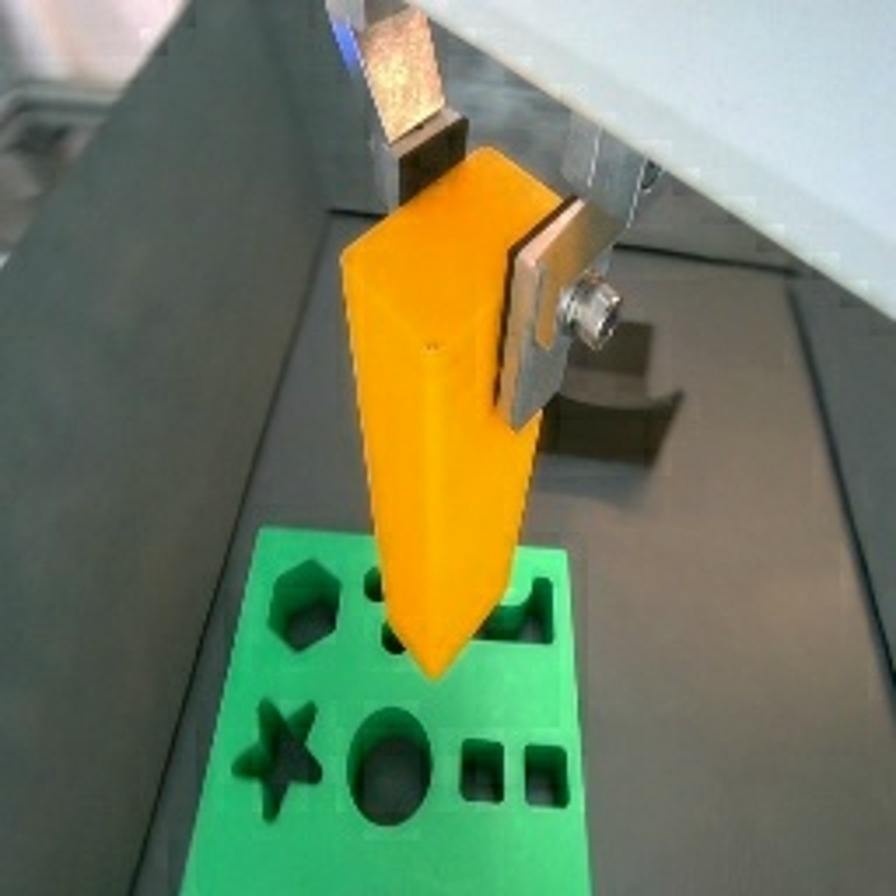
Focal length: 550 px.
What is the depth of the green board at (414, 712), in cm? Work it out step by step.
Real span ~ 22.4 cm
Endpoints: (222, 712), (575, 712)
Span in the image = 575 - 222 = 353 px
Depth = focal length * real span / span in the image = 550 * 22.4 / 353 = 34.9 cm
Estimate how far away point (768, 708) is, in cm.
39.9
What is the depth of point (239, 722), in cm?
34.2
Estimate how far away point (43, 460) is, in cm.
34.8
